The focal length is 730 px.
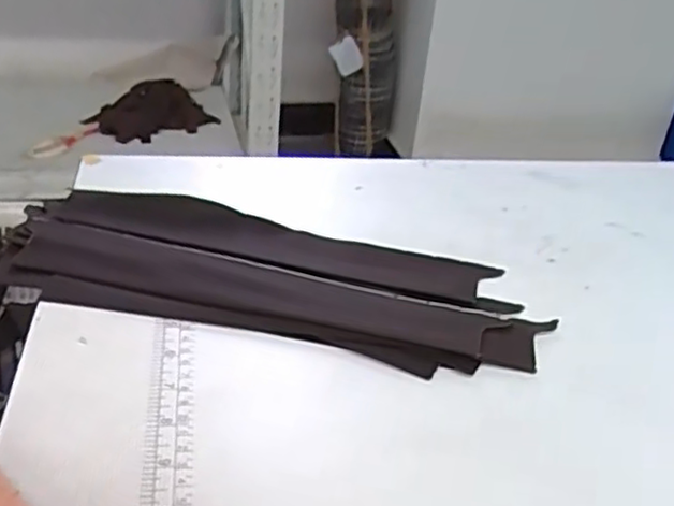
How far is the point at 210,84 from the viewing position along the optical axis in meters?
2.11

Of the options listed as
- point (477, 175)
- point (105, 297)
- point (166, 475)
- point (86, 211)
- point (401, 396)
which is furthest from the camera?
point (477, 175)

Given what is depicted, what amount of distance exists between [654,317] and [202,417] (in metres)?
0.28

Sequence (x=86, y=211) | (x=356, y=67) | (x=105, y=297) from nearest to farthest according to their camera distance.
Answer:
(x=105, y=297), (x=86, y=211), (x=356, y=67)

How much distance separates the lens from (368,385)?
385 millimetres

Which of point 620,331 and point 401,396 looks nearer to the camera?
point 401,396

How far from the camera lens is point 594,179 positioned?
2.002 feet

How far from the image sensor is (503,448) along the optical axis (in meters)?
0.35

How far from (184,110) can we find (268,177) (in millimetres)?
1518

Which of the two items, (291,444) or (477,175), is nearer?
(291,444)

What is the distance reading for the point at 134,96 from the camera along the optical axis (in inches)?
81.25

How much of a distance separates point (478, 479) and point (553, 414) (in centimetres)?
6.5

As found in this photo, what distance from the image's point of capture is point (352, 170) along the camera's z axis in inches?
24.47

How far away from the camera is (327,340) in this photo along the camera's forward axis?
40.7 centimetres

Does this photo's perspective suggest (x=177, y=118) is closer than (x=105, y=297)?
No

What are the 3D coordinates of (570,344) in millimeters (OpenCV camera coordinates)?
(137, 53, 428)

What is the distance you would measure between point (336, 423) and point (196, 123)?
1.69m

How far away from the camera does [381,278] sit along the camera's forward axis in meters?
0.46

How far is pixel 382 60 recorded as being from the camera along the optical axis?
203.1 centimetres

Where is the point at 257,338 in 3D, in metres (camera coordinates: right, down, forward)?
(-0.045, 0.048, 0.408)

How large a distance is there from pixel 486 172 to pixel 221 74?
172.8cm

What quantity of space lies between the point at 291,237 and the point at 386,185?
138mm

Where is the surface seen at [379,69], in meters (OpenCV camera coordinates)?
(0.120, -0.522, 2.058)
